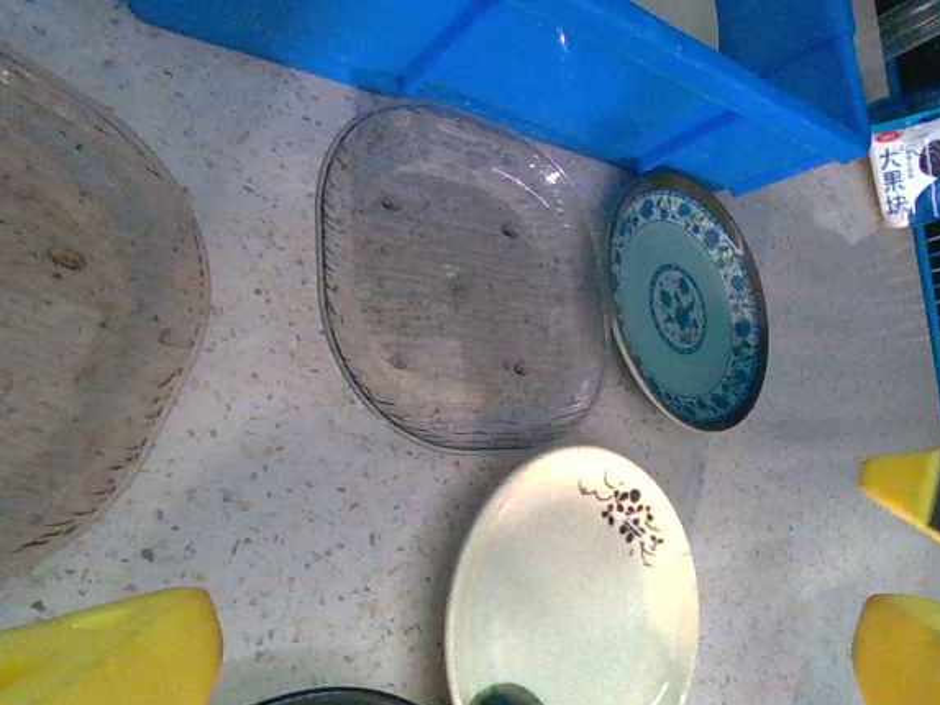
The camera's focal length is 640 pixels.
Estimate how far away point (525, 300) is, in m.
0.30
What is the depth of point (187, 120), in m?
0.21
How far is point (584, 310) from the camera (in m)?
0.33
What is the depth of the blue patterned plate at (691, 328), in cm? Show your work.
Actual span ≈ 14.8 cm
Opposite edges: (664, 174), (708, 430)
Apparent span = sqrt((708 - 664)^2 + (430 - 174)^2) = 260 px
Distance from the camera = focal length * actual span / apparent span = 640 * 14.8 / 260 = 36.4 cm
